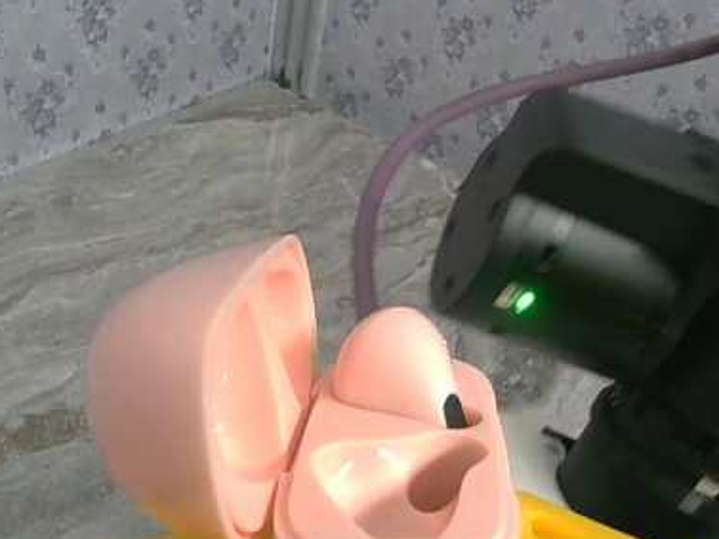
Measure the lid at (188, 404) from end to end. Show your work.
Actual span ≈ 2.5 cm
Opposite edges: (151, 514), (244, 246)
Span in the image = √((244 - 151)² + (514 - 246)²) = 284 px
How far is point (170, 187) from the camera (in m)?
0.618
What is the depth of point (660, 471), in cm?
20.8
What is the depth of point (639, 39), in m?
0.648
